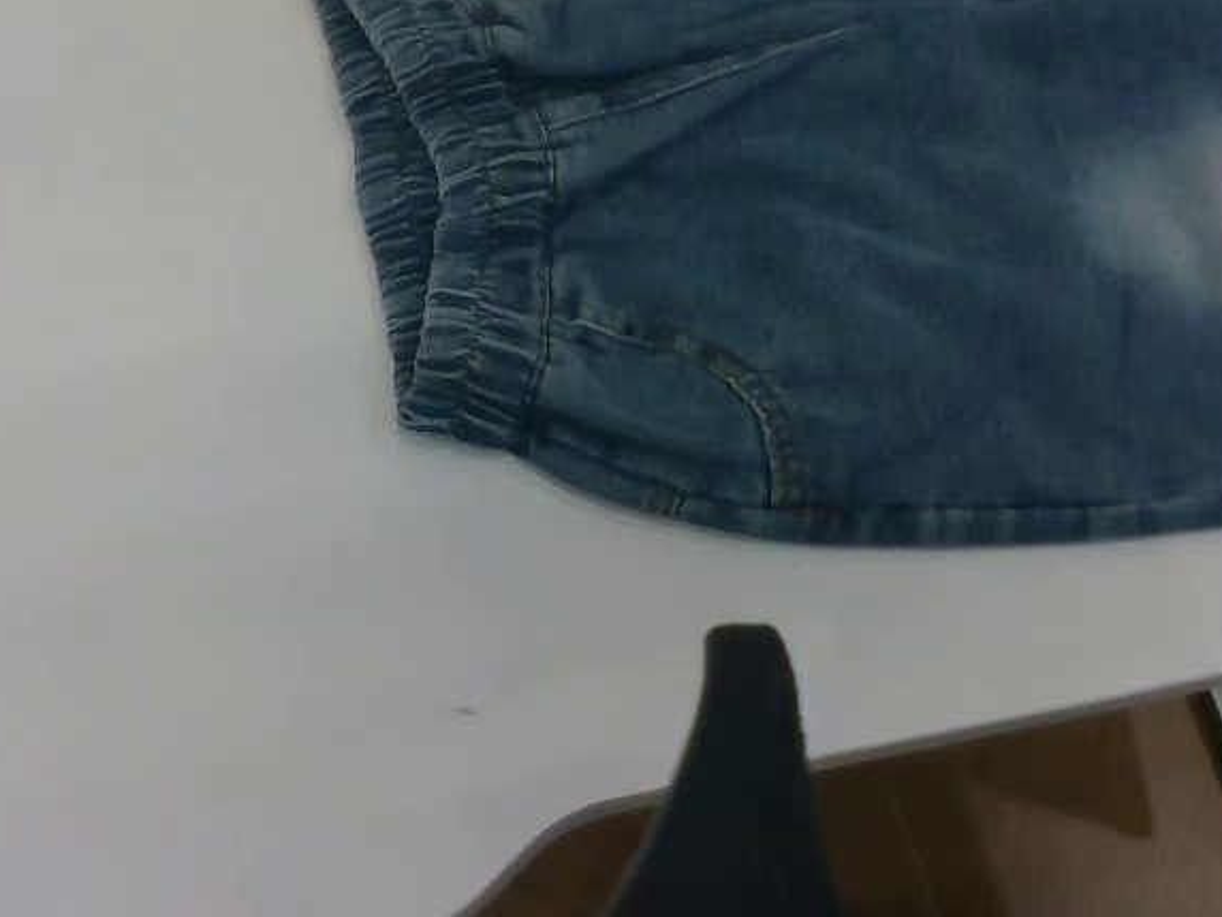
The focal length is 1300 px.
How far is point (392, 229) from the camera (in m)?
0.476
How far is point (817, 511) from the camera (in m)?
0.429
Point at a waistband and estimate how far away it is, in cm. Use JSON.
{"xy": [449, 157], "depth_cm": 47.3}
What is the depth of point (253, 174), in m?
0.510
